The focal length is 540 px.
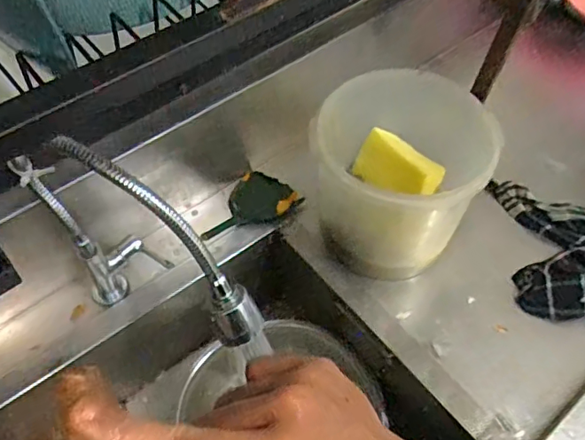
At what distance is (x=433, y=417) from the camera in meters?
0.65

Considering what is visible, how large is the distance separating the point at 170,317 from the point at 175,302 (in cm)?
2.4

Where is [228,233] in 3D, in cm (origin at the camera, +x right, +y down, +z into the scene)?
(-9.0, 1.9, 74.7)

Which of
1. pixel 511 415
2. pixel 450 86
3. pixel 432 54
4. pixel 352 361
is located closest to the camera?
pixel 511 415

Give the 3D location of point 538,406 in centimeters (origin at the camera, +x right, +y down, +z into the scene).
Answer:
(28.8, 21.8, 62.6)

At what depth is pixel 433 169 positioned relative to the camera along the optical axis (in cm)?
67.0

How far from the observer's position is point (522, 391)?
63.4 cm

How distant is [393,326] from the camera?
0.67m

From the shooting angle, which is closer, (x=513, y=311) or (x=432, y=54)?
(x=513, y=311)

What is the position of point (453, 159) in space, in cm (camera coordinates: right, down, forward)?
(21.5, -8.1, 71.6)

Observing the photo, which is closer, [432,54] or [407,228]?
[407,228]

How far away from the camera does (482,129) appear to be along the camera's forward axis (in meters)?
0.67

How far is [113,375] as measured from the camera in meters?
0.79

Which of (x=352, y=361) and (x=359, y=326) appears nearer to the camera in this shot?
(x=359, y=326)

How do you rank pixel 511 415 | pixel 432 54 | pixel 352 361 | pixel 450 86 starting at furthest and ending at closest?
1. pixel 432 54
2. pixel 352 361
3. pixel 450 86
4. pixel 511 415

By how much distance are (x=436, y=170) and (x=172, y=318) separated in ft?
1.47

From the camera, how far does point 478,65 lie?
86.6 centimetres

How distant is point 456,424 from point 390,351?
10.9 centimetres

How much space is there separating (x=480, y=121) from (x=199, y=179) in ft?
1.32

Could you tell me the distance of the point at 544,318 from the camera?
2.240ft

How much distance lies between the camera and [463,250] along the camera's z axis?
739 millimetres

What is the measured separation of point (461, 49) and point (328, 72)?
0.24 meters

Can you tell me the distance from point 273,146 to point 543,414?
1.678 feet
